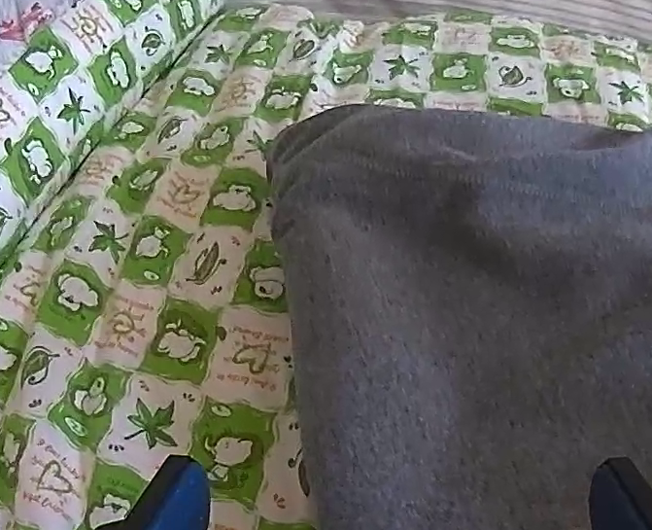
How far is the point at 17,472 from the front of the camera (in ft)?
0.771

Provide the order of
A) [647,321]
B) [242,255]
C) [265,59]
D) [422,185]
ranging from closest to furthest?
1. [647,321]
2. [422,185]
3. [242,255]
4. [265,59]

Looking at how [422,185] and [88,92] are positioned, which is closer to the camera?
[422,185]

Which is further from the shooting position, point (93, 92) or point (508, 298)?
point (93, 92)

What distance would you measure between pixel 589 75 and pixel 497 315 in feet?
0.793

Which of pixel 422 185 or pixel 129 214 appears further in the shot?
pixel 129 214

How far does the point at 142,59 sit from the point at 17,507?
319 mm

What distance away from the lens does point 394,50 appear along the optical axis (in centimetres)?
41.1

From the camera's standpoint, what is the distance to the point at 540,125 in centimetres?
26.9

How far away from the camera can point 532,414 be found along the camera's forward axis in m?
0.198

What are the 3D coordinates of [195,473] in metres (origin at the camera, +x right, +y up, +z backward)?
(-0.026, -0.039, -0.108)

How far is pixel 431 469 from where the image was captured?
0.603 ft

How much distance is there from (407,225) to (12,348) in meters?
0.213

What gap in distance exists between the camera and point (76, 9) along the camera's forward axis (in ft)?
1.187

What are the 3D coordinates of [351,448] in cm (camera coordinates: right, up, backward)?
(0.7, -5.8, -18.5)

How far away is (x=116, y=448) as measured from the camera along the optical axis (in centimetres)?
24.5

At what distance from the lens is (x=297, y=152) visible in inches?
11.18

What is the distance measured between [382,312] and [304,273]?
0.036 m

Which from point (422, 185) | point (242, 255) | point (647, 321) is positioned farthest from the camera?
point (242, 255)

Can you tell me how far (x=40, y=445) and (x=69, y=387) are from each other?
1.32 inches

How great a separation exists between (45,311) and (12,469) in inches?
3.49

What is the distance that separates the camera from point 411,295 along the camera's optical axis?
0.232 metres

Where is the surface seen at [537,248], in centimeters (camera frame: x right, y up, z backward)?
(8.5, 0.7, -23.1)
